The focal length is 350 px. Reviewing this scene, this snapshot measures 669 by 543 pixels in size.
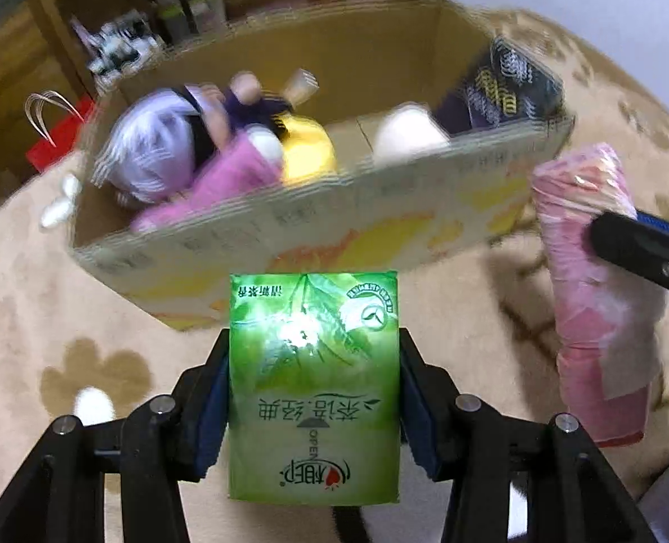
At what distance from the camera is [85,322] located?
21.4 centimetres

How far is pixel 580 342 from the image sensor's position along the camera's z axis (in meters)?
0.125

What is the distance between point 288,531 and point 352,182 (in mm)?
187

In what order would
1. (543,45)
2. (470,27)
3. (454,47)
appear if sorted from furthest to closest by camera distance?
(543,45)
(454,47)
(470,27)

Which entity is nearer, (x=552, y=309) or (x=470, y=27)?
(x=470, y=27)

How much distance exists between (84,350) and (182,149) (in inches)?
6.72

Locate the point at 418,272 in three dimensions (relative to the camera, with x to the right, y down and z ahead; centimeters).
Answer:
(5.4, 0.1, 21.9)

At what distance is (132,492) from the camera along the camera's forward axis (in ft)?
0.151

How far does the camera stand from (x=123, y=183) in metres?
0.157

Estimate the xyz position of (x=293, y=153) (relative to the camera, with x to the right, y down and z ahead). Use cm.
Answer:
(-2.5, -7.4, 20.7)

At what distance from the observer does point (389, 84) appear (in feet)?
0.863

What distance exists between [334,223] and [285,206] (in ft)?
0.093

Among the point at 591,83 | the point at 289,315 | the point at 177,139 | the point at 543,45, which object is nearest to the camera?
the point at 289,315

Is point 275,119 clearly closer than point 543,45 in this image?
Yes

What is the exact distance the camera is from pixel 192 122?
152 mm

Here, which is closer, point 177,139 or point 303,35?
point 177,139

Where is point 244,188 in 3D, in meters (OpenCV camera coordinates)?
(-0.044, -0.040, 0.161)

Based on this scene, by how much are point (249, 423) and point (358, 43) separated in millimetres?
254

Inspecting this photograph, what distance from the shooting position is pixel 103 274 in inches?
5.33

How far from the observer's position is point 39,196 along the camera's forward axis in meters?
0.280

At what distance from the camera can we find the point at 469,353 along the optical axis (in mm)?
193

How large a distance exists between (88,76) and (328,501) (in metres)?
1.375

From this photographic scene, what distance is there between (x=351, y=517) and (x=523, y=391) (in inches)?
4.85
